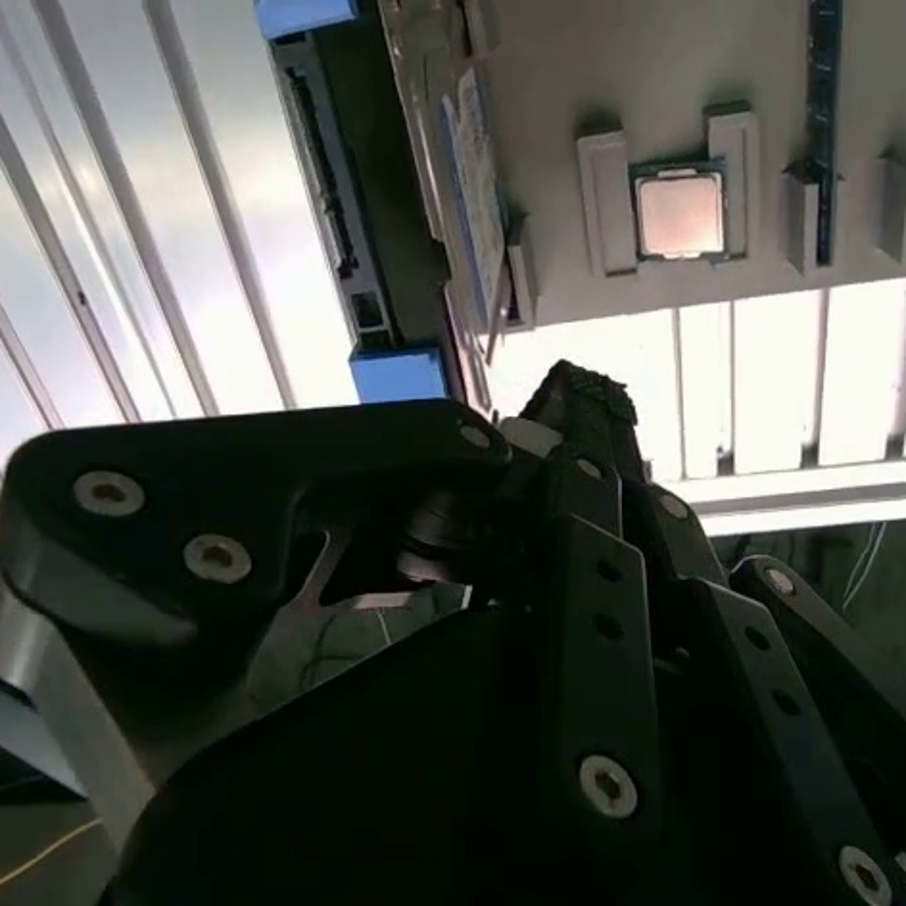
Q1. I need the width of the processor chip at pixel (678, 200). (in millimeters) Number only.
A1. 32

